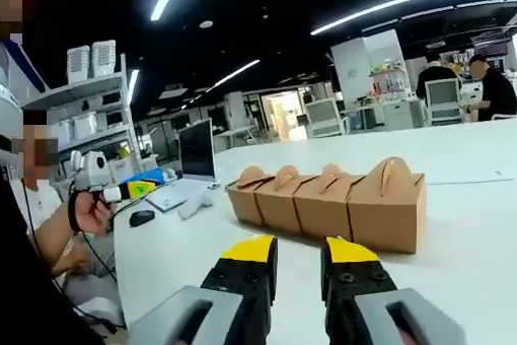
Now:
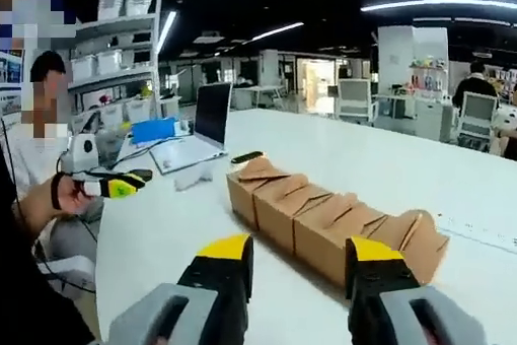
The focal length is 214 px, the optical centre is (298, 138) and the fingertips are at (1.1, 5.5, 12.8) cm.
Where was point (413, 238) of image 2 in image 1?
[390, 177]
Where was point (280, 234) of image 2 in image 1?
[286, 220]
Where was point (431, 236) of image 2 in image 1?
[406, 174]
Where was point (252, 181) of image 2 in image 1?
[250, 185]
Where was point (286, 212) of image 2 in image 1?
[285, 195]
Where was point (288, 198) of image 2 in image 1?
[284, 187]
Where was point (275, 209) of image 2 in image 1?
[275, 196]
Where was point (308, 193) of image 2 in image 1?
[300, 179]
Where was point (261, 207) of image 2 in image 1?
[263, 202]
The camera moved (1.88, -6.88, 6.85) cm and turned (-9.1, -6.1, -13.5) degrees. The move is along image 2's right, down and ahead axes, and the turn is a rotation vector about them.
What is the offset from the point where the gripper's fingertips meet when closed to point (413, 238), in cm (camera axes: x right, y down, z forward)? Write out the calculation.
In image 1: (390, 177)
Lens distortion: too large to triangulate
Depth by eye ~ 18.8 cm
Right of the camera ~ 12.3 cm
Down from the camera ~ 10.7 cm
From the fingertips = (right, down, depth) - fingertips = (12.3, 10.7, 18.8) - (1.1, 5.5, 12.8) = (11.2, 5.2, 6.0) cm
Between the fingers? no
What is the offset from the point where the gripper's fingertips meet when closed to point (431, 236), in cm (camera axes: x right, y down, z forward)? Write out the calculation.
In image 1: (406, 174)
Lens distortion: too large to triangulate
Depth by eye ~ 18.5 cm
Right of the camera ~ 14.7 cm
Down from the camera ~ 10.8 cm
From the fingertips = (right, down, depth) - fingertips = (14.7, 10.8, 18.5) - (1.1, 5.5, 12.8) = (13.6, 5.3, 5.7) cm
Between the fingers? no
